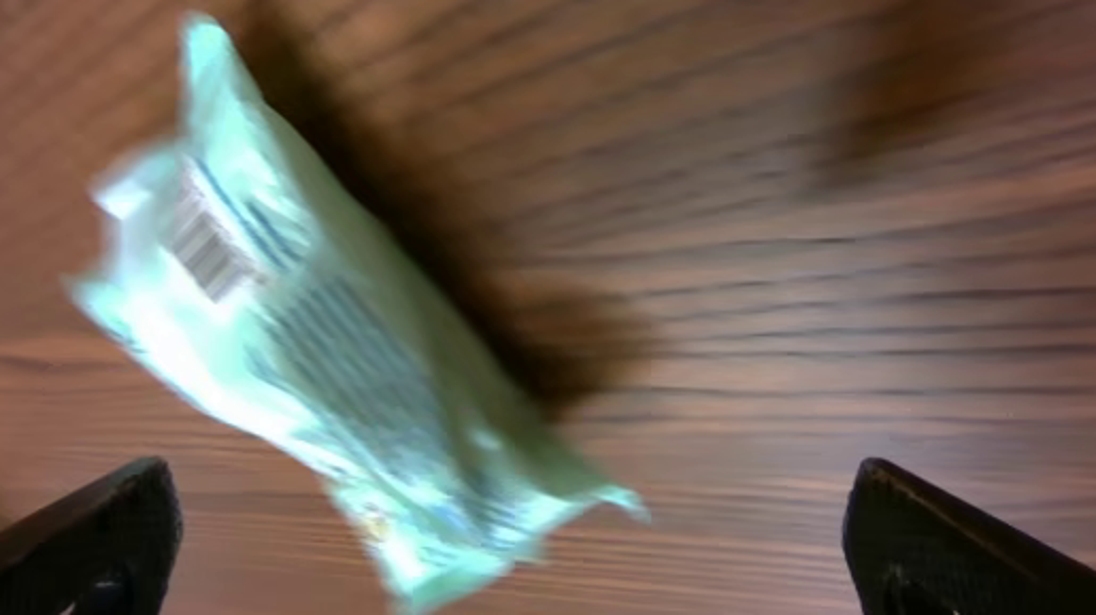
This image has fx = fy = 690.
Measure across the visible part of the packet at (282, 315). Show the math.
Real size ≈ 11.4 cm
Endpoints: (138, 153), (507, 568)
Size in the image = sqrt((507 - 138)^2 + (568 - 153)^2) = 555 px
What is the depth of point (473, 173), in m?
0.139
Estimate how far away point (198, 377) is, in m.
0.126
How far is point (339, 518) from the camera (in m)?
0.219
